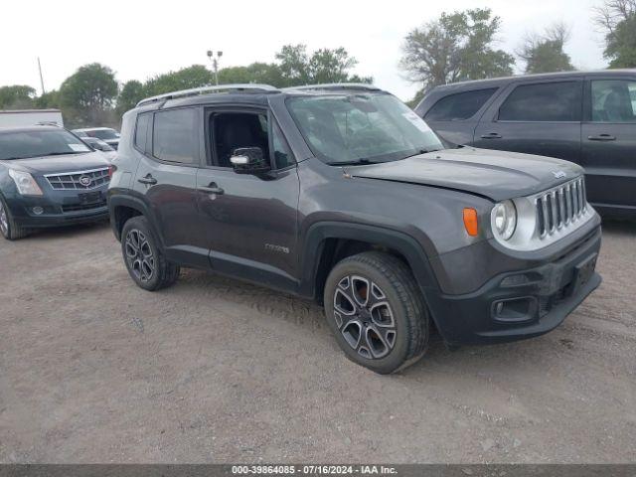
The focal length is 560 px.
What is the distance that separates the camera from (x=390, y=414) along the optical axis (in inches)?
124

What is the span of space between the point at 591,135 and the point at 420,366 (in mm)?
3857

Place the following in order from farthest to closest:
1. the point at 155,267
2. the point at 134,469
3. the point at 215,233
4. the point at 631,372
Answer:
the point at 155,267, the point at 215,233, the point at 631,372, the point at 134,469

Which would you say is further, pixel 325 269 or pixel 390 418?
pixel 325 269

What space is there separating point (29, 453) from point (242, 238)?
192 cm

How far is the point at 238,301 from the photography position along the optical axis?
5.03 meters

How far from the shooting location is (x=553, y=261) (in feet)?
10.4

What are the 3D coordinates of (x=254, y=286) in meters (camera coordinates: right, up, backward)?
(-0.60, -0.46, -5.38)

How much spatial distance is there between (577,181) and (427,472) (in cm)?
230

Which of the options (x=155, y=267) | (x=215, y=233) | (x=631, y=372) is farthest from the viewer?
(x=155, y=267)

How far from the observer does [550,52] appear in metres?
49.4

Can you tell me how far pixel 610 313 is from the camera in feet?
13.8

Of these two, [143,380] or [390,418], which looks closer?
[390,418]

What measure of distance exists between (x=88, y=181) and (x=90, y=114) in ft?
211

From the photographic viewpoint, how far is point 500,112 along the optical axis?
679 cm

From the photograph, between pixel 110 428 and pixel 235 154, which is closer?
pixel 110 428

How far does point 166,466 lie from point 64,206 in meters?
6.19

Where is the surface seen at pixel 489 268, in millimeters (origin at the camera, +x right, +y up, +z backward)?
(917, -162, -3008)

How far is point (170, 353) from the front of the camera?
409cm

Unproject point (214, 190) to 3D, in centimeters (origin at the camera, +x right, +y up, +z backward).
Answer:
(-80, 37, -431)

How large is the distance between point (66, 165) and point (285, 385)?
631 centimetres

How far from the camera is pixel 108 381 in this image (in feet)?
12.2

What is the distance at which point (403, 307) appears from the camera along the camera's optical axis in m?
3.25
